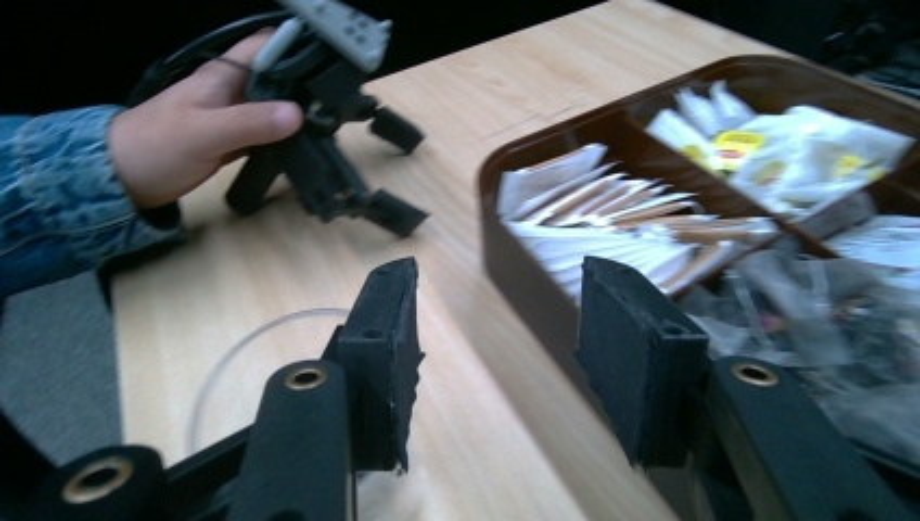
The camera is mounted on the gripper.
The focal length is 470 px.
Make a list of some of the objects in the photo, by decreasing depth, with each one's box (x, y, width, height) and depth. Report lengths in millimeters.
brown plastic tray: [480, 56, 440, 335], 323 mm
white paper packet: [710, 80, 47, 50], 315 mm
white paper packet: [675, 87, 50, 52], 312 mm
white paper packet: [644, 109, 74, 60], 301 mm
white paper packet: [497, 143, 111, 76], 281 mm
white paper packet: [729, 106, 184, 109], 268 mm
clear plastic bag: [677, 250, 243, 223], 191 mm

